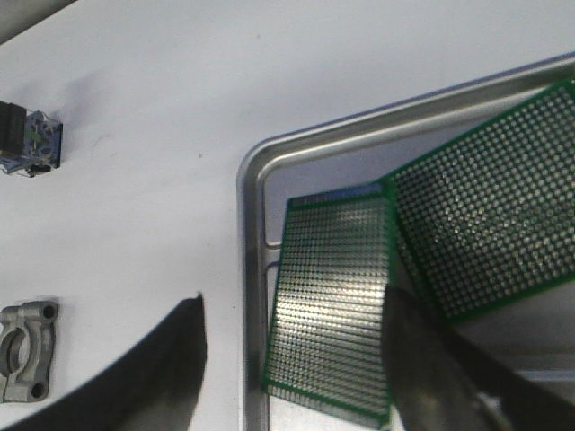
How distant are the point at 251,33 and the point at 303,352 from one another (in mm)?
163

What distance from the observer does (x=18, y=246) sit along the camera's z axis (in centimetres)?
28.7

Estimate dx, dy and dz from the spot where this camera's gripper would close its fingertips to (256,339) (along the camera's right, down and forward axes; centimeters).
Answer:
(-1.5, 2.5, 7.0)

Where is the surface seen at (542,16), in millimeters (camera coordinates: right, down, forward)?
(96, -70, 166)

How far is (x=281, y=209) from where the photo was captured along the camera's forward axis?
19.8 cm

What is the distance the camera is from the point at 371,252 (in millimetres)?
167

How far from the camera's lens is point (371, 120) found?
181 mm

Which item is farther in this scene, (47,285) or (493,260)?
(47,285)

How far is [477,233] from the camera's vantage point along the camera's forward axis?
156mm

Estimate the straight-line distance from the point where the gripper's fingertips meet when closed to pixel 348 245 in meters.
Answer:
0.063

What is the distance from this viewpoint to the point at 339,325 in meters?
0.167

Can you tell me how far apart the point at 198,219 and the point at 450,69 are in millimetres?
133

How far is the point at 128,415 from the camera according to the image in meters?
0.067

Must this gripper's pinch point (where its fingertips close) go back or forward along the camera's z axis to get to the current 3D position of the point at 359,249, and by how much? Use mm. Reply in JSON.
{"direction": "forward", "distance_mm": 53}

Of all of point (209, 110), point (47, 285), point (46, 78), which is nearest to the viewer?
point (209, 110)

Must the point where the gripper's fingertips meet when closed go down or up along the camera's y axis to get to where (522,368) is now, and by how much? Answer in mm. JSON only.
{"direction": "down", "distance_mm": 20}

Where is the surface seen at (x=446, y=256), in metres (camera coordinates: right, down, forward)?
(0.058, 0.018, 0.159)

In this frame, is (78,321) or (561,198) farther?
(78,321)

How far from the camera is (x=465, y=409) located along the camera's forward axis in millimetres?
67

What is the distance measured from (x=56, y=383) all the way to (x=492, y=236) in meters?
0.229

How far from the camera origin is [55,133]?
0.289m

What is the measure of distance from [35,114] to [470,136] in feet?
0.833

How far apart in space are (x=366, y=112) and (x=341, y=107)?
0.020 m

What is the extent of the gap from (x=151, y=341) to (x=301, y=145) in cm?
12.6

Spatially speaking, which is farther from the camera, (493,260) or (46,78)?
(46,78)

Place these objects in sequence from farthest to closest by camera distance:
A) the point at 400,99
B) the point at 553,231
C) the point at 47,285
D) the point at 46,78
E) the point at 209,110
the point at 46,78
the point at 47,285
the point at 209,110
the point at 400,99
the point at 553,231

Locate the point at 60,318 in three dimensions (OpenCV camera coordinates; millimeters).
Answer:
(-126, 64, 251)
